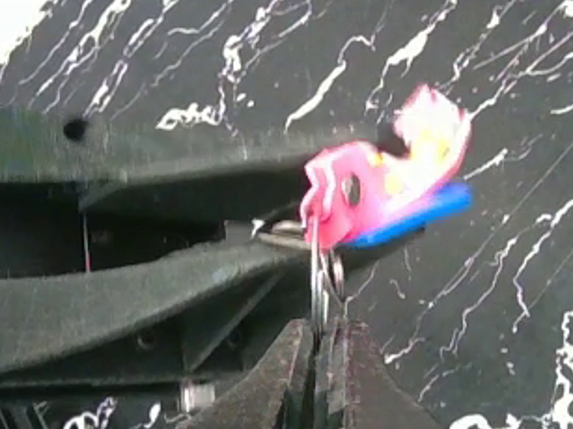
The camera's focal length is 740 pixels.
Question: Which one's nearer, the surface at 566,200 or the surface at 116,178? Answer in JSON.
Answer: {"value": "surface at 116,178"}

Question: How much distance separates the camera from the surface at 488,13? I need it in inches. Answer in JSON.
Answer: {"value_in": 16.8}

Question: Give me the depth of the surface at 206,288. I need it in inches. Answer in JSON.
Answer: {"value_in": 6.9}

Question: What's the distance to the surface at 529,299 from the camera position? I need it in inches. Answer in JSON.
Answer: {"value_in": 13.7}

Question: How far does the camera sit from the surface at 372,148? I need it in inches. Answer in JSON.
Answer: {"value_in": 7.1}

